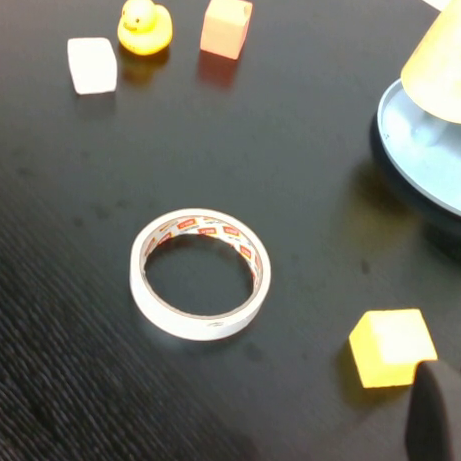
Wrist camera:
Operator: Would moving the yellow cube at <391, 347> left or right bring it to the horizontal centre of the image?
Robot: Left.
Operator: Is the yellow cube at <391, 347> under 6cm across? (Y/N)
Robot: Y.
